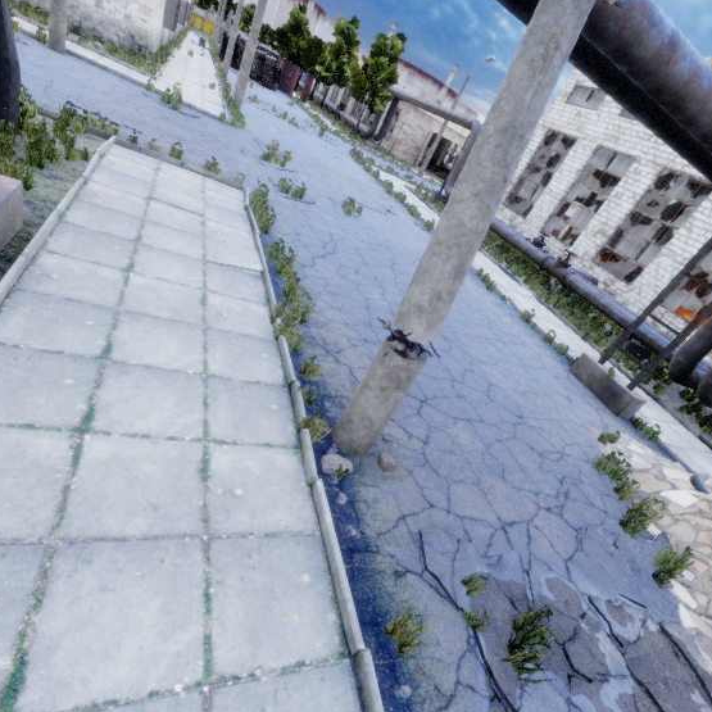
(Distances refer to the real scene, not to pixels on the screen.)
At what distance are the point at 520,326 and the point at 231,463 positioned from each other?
419 inches

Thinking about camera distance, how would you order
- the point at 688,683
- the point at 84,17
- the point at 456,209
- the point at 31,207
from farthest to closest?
1. the point at 84,17
2. the point at 31,207
3. the point at 688,683
4. the point at 456,209

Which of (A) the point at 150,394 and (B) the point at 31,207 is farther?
(B) the point at 31,207

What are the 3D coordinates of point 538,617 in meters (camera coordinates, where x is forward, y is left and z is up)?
(3.71, -1.69, -2.42)

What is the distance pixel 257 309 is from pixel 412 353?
321 centimetres

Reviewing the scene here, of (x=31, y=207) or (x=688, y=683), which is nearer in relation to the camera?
(x=688, y=683)

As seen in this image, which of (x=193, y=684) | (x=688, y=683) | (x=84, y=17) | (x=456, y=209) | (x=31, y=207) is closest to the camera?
(x=193, y=684)

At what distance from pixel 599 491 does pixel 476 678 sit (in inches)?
173

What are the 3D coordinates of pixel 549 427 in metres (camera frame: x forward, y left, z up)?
(7.58, -3.62, -1.35)

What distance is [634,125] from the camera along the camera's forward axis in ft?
70.4

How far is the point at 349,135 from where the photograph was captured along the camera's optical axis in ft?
134

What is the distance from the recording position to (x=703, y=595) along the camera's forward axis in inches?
206

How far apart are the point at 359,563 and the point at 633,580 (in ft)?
12.4

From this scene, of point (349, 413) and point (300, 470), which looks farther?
point (349, 413)

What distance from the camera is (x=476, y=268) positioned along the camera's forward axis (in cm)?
1571

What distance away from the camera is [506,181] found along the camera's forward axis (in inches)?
140

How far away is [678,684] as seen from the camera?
13.1 feet

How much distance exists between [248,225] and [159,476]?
276 inches

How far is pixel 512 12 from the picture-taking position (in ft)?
17.1

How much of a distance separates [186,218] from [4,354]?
197 inches

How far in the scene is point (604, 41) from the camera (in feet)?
15.4

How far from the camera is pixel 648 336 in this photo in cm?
1472

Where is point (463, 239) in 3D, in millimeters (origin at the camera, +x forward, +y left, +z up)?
(3665, -962, 1034)
